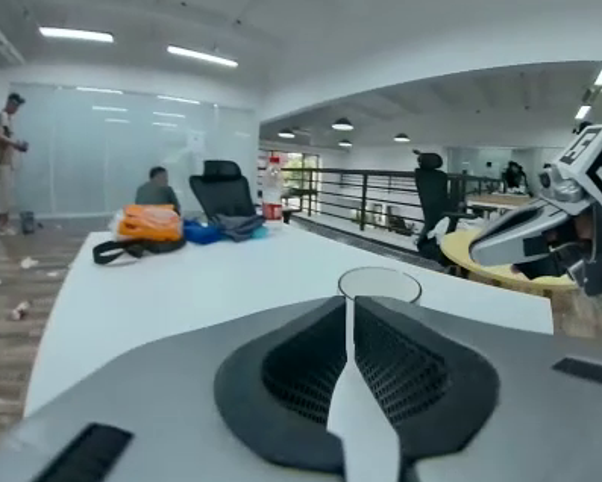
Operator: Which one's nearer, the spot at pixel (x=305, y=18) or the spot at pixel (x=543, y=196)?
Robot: spot at pixel (x=543, y=196)
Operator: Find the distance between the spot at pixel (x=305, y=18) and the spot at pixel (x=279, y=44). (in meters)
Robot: 1.07
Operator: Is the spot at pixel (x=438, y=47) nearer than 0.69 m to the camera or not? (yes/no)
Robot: no
